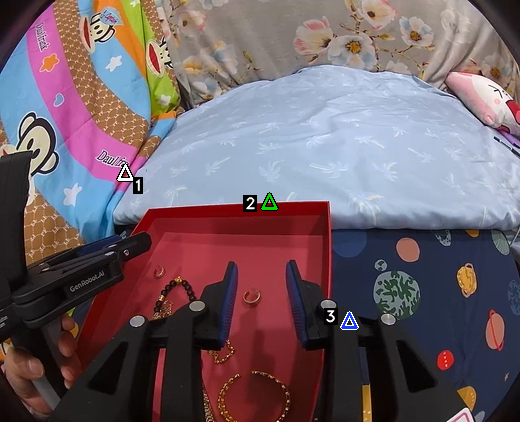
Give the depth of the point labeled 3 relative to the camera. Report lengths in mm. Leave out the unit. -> 66
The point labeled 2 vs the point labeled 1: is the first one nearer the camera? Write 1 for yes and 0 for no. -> 1
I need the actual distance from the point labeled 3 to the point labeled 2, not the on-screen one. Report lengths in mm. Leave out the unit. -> 175
